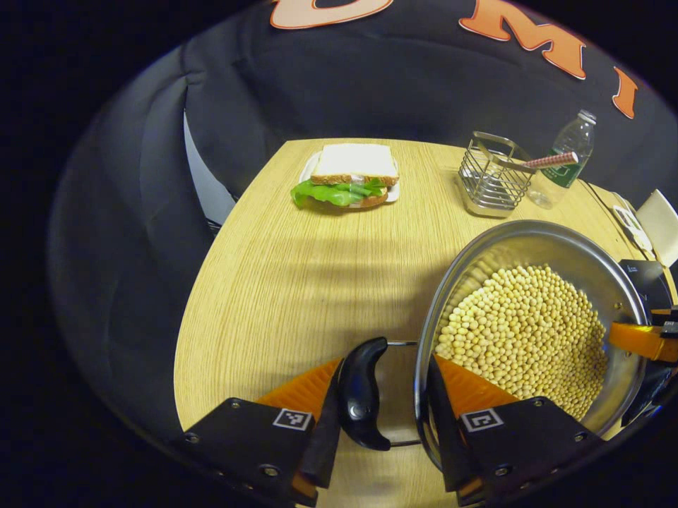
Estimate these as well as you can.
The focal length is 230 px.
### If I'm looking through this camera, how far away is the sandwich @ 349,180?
26.8 cm

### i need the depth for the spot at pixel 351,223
27.8 cm

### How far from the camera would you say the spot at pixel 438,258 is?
23.3 cm

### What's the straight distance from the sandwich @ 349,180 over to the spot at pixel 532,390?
33.2 cm

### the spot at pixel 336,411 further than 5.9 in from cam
No

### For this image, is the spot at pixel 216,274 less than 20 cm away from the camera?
No

